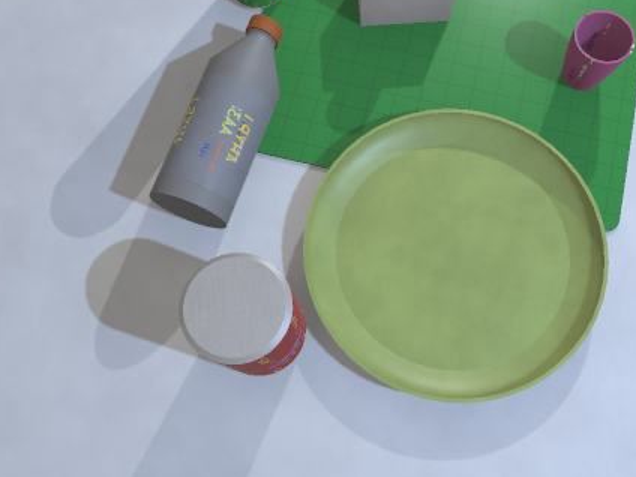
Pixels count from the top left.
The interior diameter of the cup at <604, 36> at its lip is 1.8 in.
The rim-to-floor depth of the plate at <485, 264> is 0.7 in.
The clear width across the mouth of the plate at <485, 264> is 9.6 in.
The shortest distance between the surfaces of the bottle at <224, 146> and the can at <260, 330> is 1.9 in.
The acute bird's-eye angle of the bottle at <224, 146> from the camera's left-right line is 71 degrees.
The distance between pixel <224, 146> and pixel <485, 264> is 9.2 in.
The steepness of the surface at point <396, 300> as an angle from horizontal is 0 degrees.
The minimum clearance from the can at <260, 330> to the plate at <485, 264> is 0.4 in.
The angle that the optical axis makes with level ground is 72 degrees.
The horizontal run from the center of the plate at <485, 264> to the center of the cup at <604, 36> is 8.4 in.
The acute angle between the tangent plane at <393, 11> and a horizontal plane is 90 degrees.
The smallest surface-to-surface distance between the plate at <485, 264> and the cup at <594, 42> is 2.6 in.
